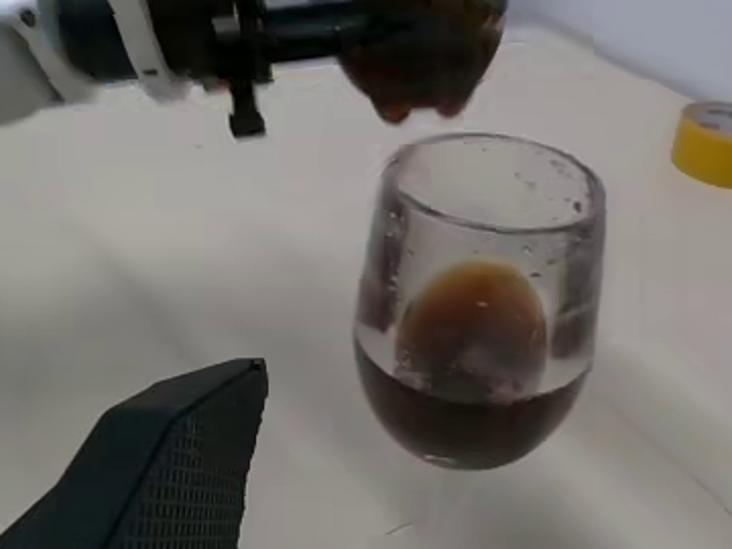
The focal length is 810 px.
What is the depth separation between pixel (629, 519) and pixel (700, 216), the farther of the two? 0.225 m
Is the yellow tape roll at (728, 145) out past 0.3 m from the camera? Return a boolean. true
Please tell me the depth of pixel (141, 289) as seen from the camera. 0.455 m
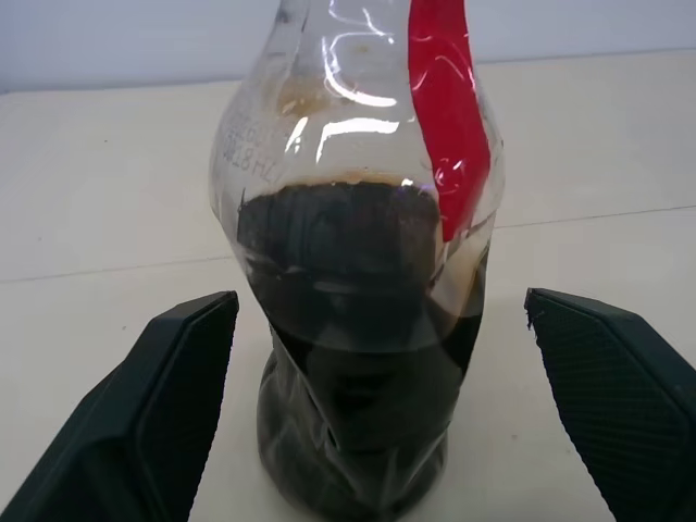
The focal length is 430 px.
Is pixel (657, 405) out past 0.037 m from the camera? Return a boolean. true
Please tell me the depth of pixel (653, 331) as seen from the camera. 0.073 m
